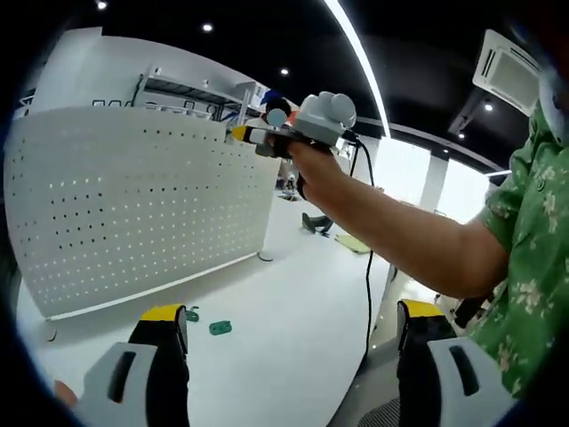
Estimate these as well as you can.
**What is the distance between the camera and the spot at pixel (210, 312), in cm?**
33.2

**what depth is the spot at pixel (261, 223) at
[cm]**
58.9

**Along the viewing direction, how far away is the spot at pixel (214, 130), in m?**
0.334

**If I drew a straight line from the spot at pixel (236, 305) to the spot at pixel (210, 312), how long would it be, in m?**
0.063

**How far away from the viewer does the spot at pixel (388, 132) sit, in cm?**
418.4

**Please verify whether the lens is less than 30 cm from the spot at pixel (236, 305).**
no

